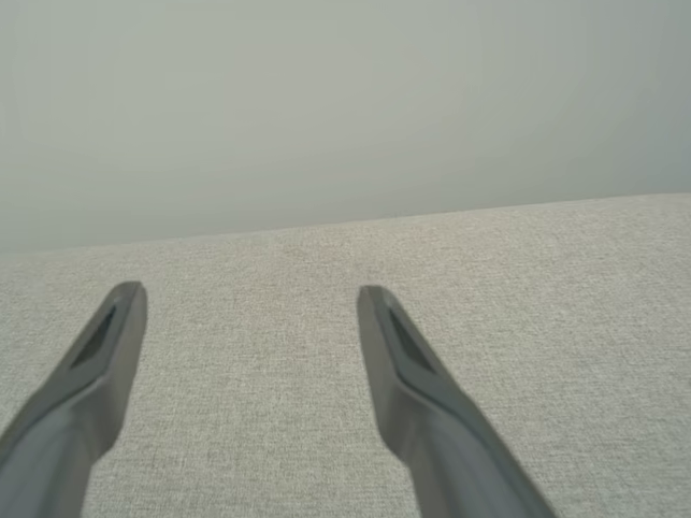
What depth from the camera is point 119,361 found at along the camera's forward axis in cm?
8.2

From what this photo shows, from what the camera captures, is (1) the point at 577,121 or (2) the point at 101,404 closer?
(2) the point at 101,404

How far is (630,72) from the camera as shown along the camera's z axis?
0.620 metres

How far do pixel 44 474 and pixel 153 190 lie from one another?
2.164 ft

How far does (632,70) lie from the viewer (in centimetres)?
61.9

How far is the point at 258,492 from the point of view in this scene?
23.3 centimetres

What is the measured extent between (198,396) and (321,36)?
44.0 cm

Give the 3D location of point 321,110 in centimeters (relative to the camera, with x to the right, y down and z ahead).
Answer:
(-2.8, -17.5, 62.4)

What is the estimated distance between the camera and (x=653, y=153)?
67.3 centimetres

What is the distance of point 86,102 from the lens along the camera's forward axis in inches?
23.67

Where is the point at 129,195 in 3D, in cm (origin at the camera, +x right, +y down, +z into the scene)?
(-29.0, -8.7, 67.2)

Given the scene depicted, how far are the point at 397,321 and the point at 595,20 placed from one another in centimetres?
60.2

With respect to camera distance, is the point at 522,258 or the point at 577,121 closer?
the point at 522,258

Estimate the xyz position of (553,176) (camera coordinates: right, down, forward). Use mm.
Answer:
(241, -98, 683)

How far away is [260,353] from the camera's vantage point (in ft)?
1.014

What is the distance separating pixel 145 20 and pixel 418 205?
15.59 inches

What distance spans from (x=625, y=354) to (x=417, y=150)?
1.305ft

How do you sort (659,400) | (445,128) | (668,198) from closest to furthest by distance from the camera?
(659,400)
(668,198)
(445,128)

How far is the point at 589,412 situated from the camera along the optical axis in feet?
0.894

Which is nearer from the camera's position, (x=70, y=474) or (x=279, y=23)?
(x=70, y=474)

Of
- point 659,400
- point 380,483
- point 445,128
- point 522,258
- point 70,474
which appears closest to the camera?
point 70,474

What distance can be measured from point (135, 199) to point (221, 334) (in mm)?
428

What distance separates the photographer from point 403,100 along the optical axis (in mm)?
622
